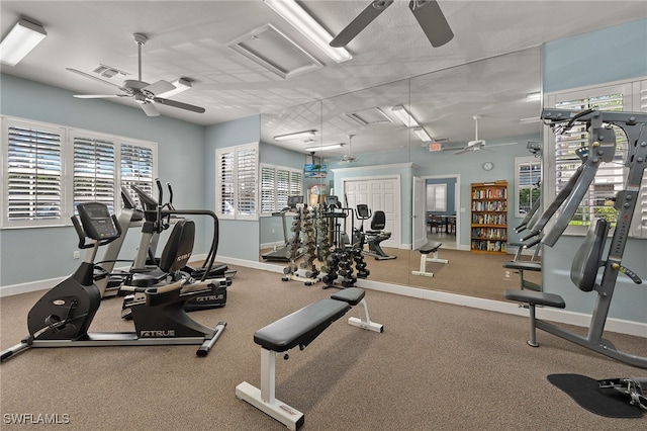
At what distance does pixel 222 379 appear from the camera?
80.3 inches

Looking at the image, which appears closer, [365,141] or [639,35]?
[639,35]

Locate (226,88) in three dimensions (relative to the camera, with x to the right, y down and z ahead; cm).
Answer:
(-156, -205, 442)

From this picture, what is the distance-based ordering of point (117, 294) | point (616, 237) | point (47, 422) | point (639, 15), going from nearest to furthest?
point (47, 422) < point (616, 237) < point (639, 15) < point (117, 294)

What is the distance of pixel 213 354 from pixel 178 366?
281mm

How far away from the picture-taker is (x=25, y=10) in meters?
2.63

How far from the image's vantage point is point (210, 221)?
21.4ft

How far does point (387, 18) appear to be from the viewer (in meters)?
2.72

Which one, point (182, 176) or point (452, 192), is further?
point (182, 176)

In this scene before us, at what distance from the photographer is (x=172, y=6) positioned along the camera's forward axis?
2617 mm

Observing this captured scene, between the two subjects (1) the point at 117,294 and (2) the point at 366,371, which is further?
(1) the point at 117,294

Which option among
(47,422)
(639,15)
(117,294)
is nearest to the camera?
(47,422)

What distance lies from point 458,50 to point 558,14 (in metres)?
0.91

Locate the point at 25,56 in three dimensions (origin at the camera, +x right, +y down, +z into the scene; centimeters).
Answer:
(-366, -196, 337)

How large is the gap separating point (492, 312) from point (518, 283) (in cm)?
48

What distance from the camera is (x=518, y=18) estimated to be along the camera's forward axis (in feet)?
8.99

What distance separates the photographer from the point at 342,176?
15.8ft

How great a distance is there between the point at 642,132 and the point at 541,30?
5.22 ft

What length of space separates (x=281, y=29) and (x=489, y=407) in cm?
373

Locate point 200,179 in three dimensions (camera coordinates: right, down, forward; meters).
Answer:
(-2.89, -0.85, 6.45)

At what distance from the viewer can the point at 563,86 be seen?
3096 millimetres

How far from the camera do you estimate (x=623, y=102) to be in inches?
111

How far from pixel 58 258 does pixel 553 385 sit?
20.8ft
